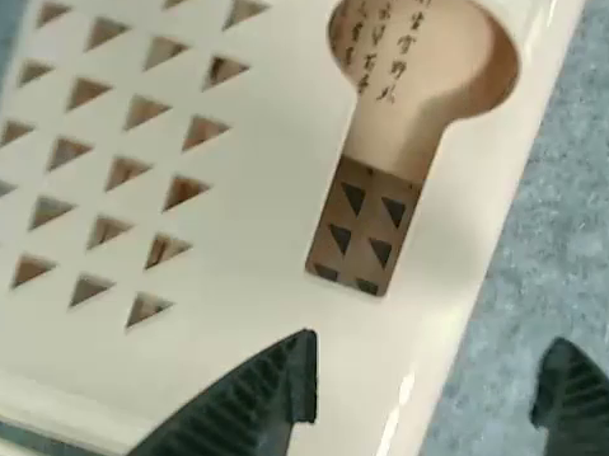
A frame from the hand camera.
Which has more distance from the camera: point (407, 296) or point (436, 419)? Point (436, 419)
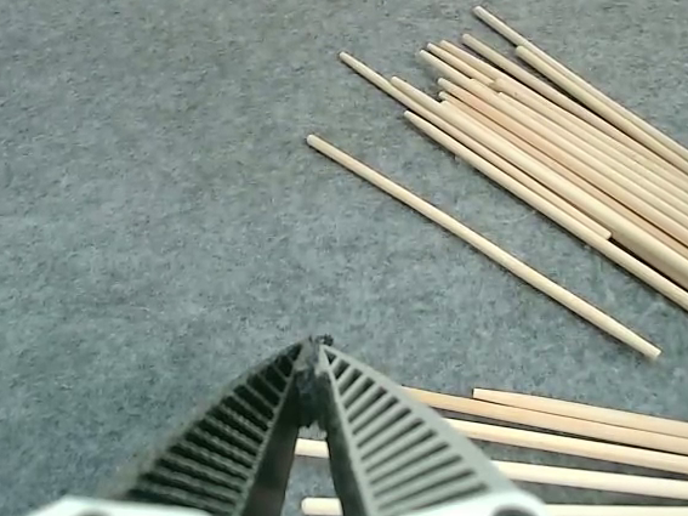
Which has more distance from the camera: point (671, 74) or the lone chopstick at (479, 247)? Point (671, 74)
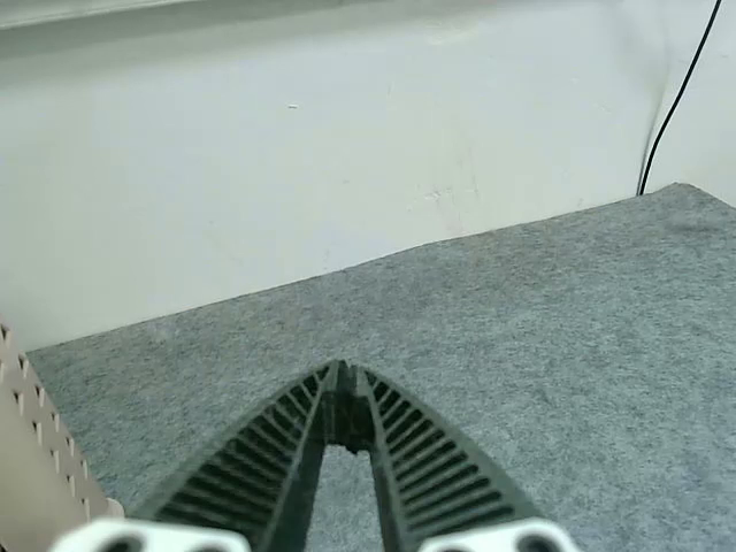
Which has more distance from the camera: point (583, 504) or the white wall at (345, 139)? The white wall at (345, 139)
